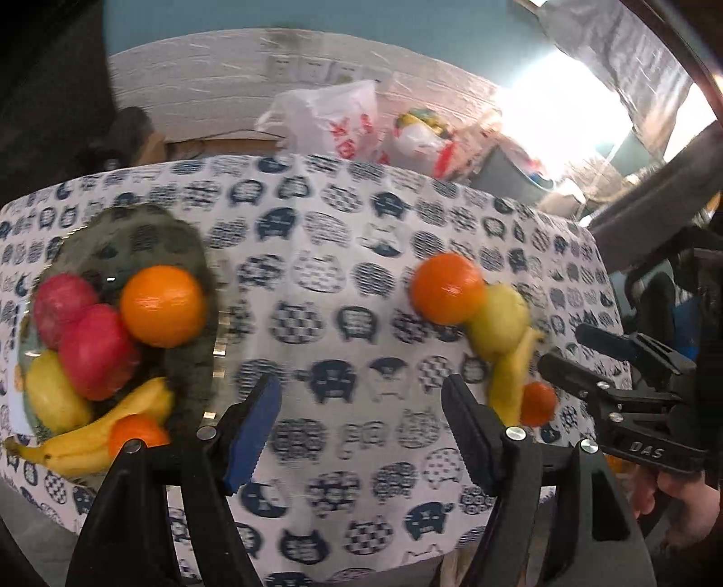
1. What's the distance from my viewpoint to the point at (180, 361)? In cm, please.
I'd estimate 19.0 cm.
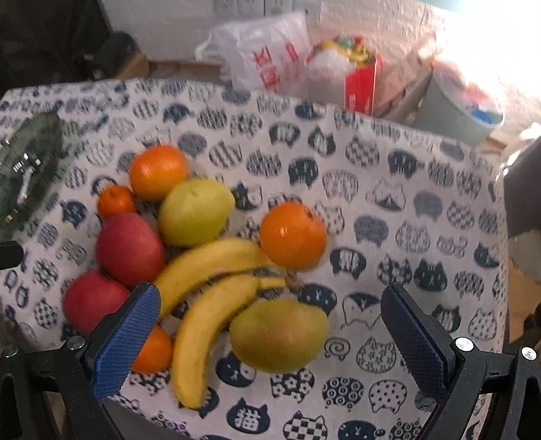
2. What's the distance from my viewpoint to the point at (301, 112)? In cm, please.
I'd estimate 32.1 cm.
